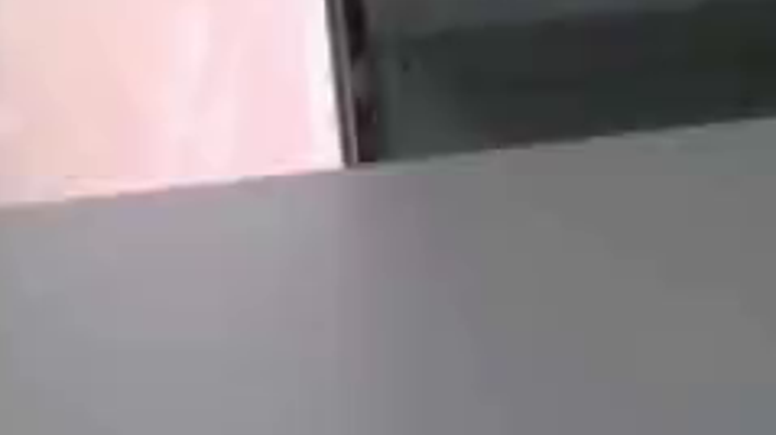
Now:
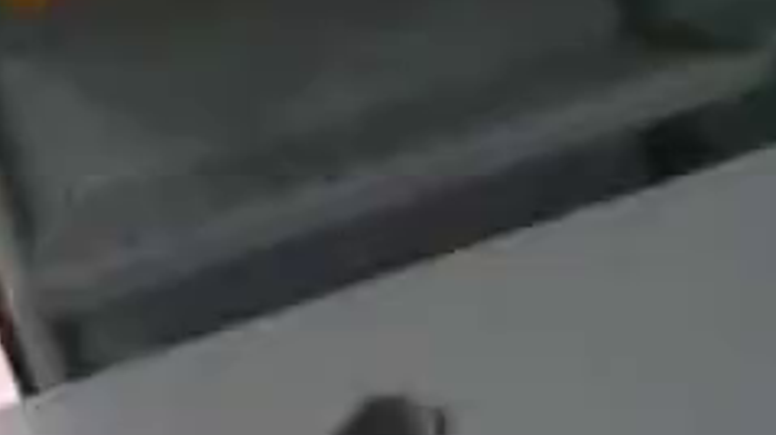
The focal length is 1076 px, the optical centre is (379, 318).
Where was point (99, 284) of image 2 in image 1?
[455, 8]
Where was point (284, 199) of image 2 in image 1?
out of view
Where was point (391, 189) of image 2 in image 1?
out of view
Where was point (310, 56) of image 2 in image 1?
out of view
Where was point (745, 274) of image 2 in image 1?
out of view
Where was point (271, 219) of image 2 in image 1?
out of view
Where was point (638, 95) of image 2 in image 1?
out of view
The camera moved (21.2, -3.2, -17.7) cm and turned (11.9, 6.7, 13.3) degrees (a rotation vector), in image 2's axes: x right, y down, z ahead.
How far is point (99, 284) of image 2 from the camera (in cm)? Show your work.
Same point in image 1: (455, 8)
Lens distortion: small
Corrected for the turn = (455, 8) rotated by (-11.9, -6.7, -13.3) degrees = (284, 243)
Disparity in x = 284 − 99 = 185 px
Pixels from centre = 284 − 379 = -95 px
Depth = (focal length × move right − pixels from centre × move ahead) / disparity = (1076 × 21.2 − (-95) × (-17.7)) / 185 = (22811.2 − 1681.5) / 185 = 21129.7 / 185 = 114.2 cm
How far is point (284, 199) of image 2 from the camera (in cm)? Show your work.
Same point in image 1: out of view, so can't triangulate
Depth by eye ≈ 119.3 cm
